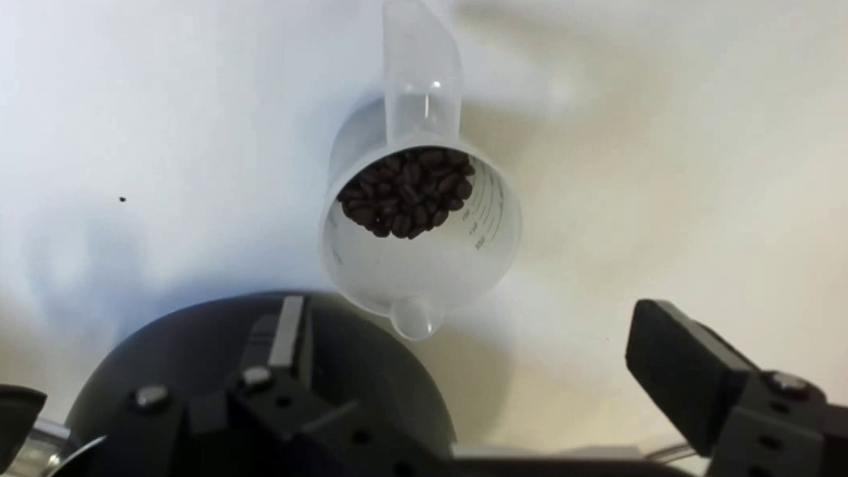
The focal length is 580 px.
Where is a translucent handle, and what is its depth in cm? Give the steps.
Pixel: (423, 75)
Edges: (384, 72), (461, 69)
Apparent size = √((461 − 384)² + (72 − 69)²) = 77 px
Actual size ≈ 3.8 cm
Depth = focal length × actual size ÷ apparent size = 580 × 3.8 ÷ 77 = 28.6 cm
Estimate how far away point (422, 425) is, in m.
0.298
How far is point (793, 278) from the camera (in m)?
0.370
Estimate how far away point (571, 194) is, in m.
0.330
